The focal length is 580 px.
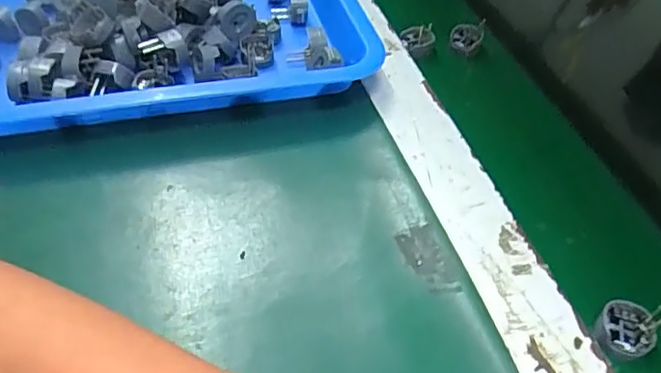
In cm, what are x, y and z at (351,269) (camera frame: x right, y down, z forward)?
(1.1, 4.5, 31.4)

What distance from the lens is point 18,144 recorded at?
36.5 cm

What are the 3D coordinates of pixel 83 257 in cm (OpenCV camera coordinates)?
(-13.7, 3.9, 31.2)

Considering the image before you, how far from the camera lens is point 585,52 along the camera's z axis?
3.993ft

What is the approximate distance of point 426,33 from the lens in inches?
18.37

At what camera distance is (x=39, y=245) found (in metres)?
0.317

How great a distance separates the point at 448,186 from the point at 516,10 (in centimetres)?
121.1

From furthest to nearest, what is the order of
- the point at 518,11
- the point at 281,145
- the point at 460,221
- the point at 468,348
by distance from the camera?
the point at 518,11 → the point at 281,145 → the point at 460,221 → the point at 468,348

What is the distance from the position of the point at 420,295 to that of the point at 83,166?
222 millimetres

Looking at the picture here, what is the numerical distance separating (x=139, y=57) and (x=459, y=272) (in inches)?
10.23

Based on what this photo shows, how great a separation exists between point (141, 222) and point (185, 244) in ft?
0.100

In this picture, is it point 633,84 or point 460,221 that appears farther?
point 633,84

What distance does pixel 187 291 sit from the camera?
0.978ft

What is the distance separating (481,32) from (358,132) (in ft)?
0.546

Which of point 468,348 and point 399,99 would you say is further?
point 399,99

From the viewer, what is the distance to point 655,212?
107.8 centimetres

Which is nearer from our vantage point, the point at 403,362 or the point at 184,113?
the point at 403,362

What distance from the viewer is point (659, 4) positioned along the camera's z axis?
1.108 metres

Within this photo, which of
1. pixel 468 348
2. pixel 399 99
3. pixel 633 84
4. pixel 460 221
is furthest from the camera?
pixel 633 84

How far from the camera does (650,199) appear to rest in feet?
3.534

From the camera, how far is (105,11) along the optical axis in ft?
1.256

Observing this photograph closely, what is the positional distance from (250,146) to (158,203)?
0.238 ft

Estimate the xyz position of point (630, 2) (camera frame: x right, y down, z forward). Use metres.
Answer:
(0.584, -0.359, 1.155)
